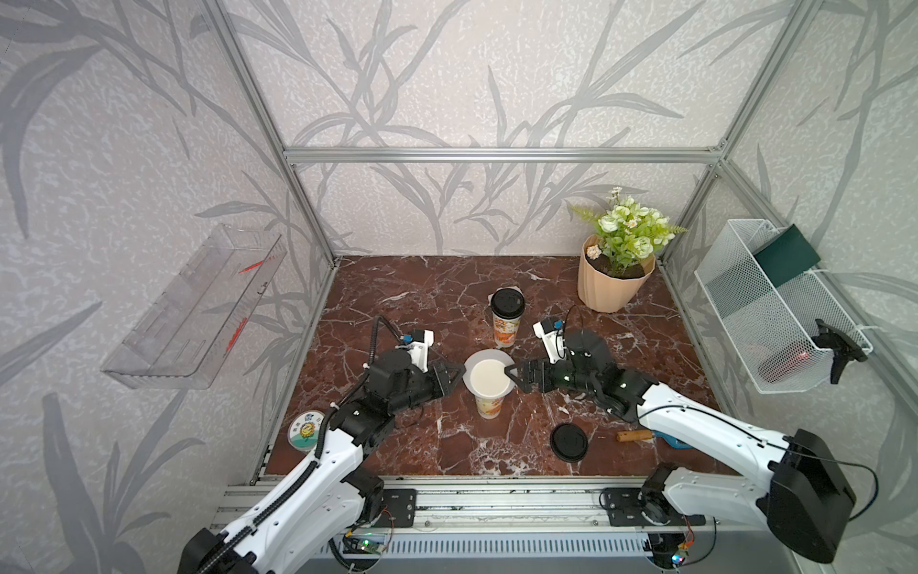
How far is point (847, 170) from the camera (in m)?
0.659
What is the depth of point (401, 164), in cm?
100.9
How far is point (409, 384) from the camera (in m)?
0.663
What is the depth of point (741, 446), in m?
0.455
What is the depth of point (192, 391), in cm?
69.5
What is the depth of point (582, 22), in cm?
75.3
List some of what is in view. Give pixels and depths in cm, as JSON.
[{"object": "left black cup lid", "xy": [506, 303], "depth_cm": 88.1}, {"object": "near printed paper cup", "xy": [506, 329], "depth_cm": 92.0}, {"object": "dark red item in basket", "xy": [792, 358], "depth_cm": 62.8}, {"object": "green white artificial flowers", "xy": [628, 232], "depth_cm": 85.3}, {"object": "dark green card", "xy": [782, 258], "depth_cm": 74.0}, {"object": "white wire mesh basket", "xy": [783, 321], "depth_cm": 64.5}]
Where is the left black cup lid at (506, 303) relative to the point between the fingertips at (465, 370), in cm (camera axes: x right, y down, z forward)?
9.5, -14.1, 11.2
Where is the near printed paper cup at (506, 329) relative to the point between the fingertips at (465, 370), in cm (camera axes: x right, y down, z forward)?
9.9, -7.1, 15.1
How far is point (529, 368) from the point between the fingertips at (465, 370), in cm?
15.3
